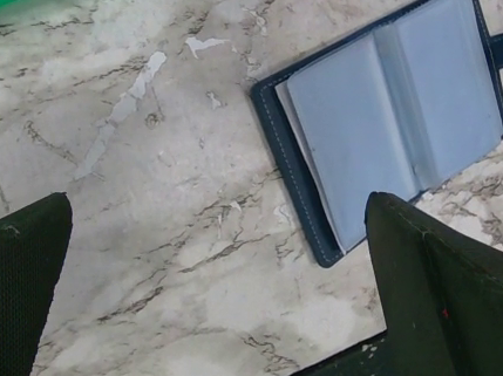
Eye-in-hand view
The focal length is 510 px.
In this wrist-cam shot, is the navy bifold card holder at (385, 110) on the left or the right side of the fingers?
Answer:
Right.
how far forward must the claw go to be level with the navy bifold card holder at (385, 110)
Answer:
10.0 cm.
